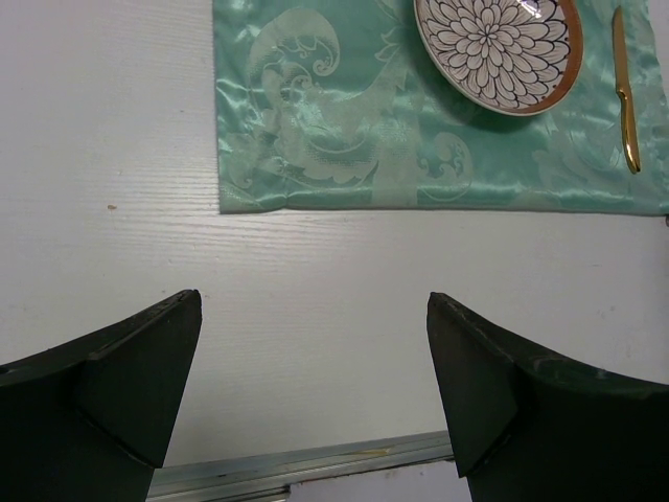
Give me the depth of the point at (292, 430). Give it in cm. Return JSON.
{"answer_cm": 35.0}

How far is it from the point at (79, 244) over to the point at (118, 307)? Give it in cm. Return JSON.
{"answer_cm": 5.9}

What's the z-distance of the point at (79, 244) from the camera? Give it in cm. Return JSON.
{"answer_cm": 32.1}

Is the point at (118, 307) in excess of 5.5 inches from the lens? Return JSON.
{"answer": true}

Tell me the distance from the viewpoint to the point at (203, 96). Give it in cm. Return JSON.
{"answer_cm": 36.0}

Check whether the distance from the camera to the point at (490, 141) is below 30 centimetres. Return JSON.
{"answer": false}

